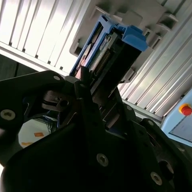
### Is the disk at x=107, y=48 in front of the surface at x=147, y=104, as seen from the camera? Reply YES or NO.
YES.

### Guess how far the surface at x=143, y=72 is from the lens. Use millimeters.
491

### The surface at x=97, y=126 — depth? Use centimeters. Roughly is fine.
8

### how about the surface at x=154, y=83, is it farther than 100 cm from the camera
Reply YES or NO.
NO.

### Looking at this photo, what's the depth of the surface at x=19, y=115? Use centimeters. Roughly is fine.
7

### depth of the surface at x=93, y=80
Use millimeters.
132

